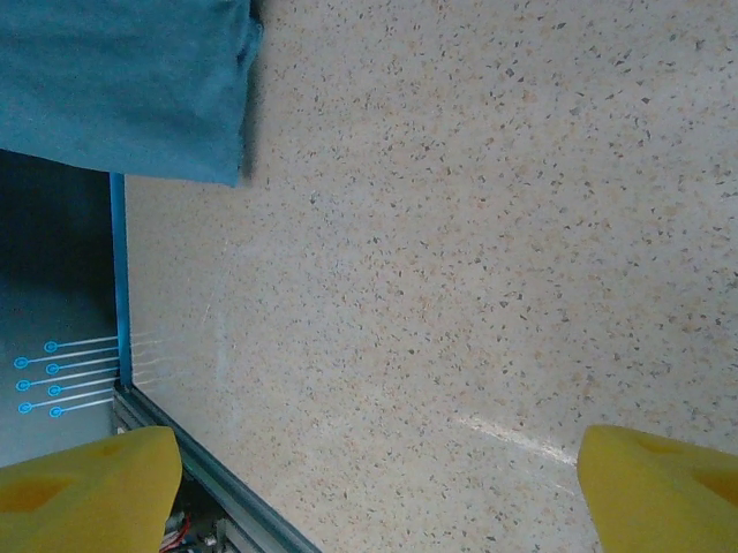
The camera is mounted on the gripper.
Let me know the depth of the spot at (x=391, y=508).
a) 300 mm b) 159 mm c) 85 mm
a) 300 mm

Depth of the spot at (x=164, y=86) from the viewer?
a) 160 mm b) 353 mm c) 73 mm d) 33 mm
b) 353 mm

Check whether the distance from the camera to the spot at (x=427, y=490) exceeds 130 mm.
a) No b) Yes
b) Yes

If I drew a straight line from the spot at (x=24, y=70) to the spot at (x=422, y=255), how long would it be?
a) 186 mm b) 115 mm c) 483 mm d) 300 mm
d) 300 mm

